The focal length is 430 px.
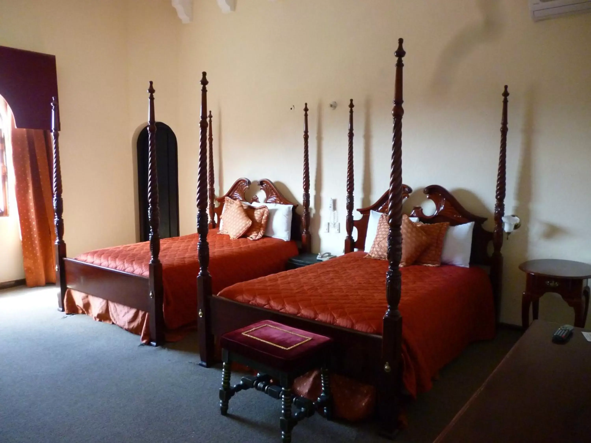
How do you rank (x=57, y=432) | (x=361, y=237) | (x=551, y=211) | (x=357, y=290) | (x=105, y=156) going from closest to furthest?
(x=57, y=432)
(x=357, y=290)
(x=551, y=211)
(x=361, y=237)
(x=105, y=156)

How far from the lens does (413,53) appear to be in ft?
12.1

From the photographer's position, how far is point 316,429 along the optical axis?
2.15m

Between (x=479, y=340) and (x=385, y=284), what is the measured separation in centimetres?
106

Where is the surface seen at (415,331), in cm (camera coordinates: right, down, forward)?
(62, 57, 225)

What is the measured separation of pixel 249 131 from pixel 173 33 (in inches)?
68.3

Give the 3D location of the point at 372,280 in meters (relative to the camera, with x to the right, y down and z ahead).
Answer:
(0.51, 0.40, 2.88)

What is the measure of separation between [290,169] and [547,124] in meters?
2.39

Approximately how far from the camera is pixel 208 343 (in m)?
2.81

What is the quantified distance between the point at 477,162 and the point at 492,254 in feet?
2.44

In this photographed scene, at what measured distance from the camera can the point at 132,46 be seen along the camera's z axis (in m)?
5.41

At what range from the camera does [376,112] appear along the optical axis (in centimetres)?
396

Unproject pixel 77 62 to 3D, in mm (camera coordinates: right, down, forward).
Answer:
(-2488, -1812, 4938)

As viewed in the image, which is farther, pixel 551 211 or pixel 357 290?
pixel 551 211

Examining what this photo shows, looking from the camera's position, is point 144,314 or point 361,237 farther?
point 361,237

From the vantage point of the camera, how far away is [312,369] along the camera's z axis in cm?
221

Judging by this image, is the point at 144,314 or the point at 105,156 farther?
the point at 105,156

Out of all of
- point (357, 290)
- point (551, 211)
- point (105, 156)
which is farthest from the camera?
point (105, 156)

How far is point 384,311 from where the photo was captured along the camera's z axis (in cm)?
226

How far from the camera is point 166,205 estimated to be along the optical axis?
581 cm

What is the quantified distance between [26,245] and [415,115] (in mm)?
4233

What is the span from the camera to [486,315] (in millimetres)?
3189

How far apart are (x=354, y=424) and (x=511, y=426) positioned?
1246 mm
